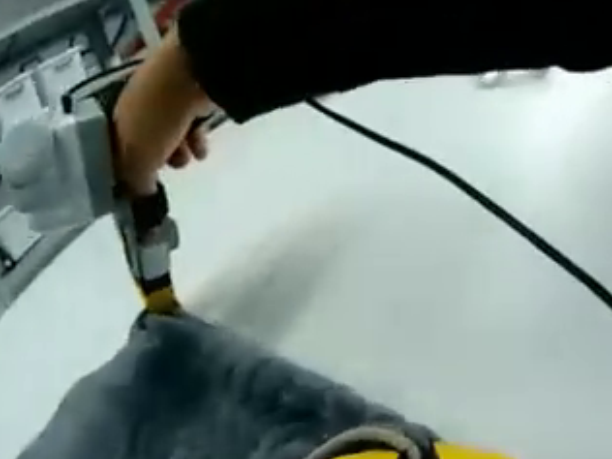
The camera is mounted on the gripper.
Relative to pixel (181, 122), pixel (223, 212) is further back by 32 cm.
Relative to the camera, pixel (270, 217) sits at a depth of 44 cm.
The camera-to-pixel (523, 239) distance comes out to 23 cm.
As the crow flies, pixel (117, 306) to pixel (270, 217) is 21 cm.
